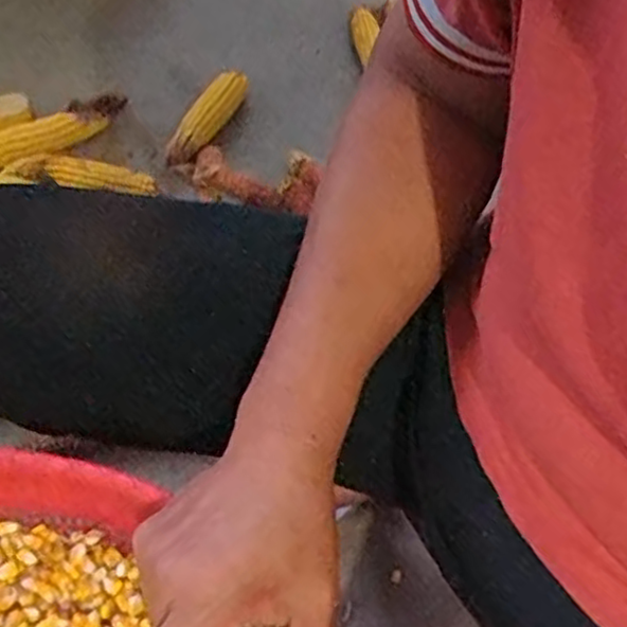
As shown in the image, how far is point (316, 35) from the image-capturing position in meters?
1.140

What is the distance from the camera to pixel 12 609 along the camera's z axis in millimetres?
378

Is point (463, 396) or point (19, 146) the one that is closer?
point (463, 396)

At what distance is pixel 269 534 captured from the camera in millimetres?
318

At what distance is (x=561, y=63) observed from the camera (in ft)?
0.778

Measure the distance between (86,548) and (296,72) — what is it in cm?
86.5

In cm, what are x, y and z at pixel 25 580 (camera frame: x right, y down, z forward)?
(-14.9, 13.8, 38.1)

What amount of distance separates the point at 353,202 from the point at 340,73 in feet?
2.713

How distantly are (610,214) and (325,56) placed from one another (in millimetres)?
972

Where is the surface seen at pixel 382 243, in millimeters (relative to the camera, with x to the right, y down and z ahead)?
(35, -35, 362)

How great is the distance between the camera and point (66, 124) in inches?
38.03

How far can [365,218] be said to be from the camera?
0.367m

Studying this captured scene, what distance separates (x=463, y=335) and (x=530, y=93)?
14.7 centimetres

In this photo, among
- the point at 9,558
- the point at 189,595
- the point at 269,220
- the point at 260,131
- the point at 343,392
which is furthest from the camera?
the point at 260,131

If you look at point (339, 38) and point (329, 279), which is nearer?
point (329, 279)

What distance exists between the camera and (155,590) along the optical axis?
1.007 feet

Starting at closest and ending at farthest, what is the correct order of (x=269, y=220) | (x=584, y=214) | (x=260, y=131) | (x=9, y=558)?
(x=584, y=214), (x=9, y=558), (x=269, y=220), (x=260, y=131)

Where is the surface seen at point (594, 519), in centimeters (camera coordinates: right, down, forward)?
(11.9, 8.7, 30.6)

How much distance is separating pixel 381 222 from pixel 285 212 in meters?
0.582

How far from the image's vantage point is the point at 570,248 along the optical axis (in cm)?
25.9

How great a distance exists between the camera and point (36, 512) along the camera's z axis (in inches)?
15.81

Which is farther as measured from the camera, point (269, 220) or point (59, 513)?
point (269, 220)

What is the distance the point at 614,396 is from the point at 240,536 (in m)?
0.163
